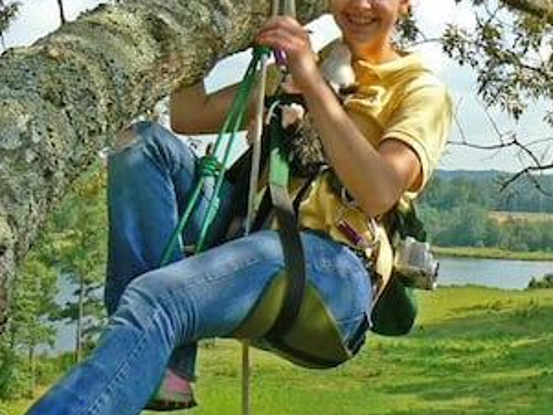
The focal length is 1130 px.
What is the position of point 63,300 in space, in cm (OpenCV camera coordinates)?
(-634, 276, 3336)

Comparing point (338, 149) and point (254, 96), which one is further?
point (254, 96)

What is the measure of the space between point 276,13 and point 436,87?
378mm

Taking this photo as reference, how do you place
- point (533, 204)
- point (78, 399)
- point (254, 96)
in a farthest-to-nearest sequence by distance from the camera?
1. point (533, 204)
2. point (254, 96)
3. point (78, 399)

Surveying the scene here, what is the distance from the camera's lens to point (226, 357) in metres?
33.3

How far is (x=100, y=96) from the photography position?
2013mm

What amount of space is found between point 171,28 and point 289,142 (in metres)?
0.44

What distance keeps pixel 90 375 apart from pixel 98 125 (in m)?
0.57

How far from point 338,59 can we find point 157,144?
1.29 feet

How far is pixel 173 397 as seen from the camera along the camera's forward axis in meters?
2.01

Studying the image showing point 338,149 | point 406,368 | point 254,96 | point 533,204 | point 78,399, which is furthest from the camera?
point 406,368

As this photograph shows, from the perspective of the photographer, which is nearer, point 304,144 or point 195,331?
point 195,331

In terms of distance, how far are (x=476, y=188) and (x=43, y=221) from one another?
53.5 meters

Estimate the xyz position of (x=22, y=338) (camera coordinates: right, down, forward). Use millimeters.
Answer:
(-6582, 3410, 29131)

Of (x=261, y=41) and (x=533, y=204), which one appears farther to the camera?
(x=533, y=204)

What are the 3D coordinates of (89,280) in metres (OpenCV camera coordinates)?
(-5.14, 1.99, 30.78)

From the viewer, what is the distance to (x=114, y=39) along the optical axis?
2213mm

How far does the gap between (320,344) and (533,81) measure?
497 centimetres

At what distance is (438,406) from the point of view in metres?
34.8

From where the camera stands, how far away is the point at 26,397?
29169 millimetres

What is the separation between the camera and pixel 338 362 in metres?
2.09

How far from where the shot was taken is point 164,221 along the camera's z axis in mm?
2099

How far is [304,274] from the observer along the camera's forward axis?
1.90m
